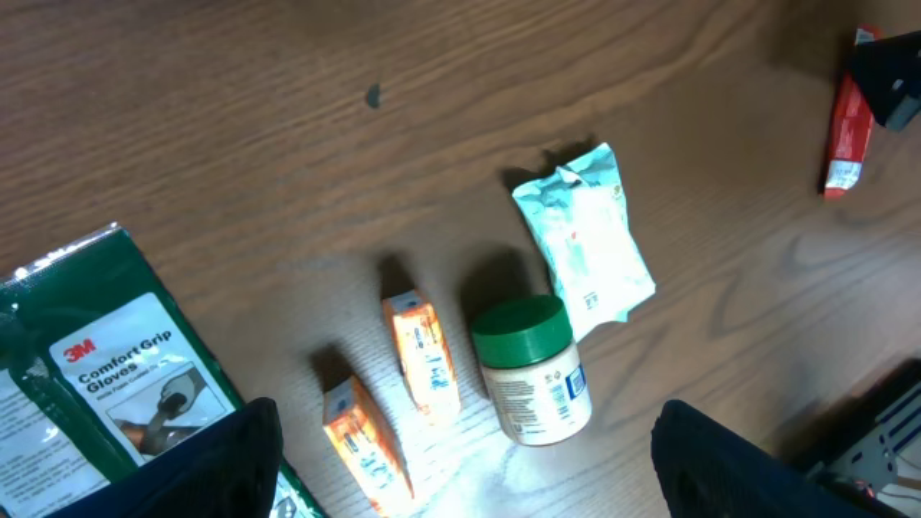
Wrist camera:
<question>If you ran np.flipud on the photo, which side would the green package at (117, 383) appear on, right or left?
A. right B. left</question>
<answer>B.</answer>
<question>On a centred gripper, which side is a bumper pad against the green package least needed, right or left?
A. left B. right</question>
<answer>B.</answer>
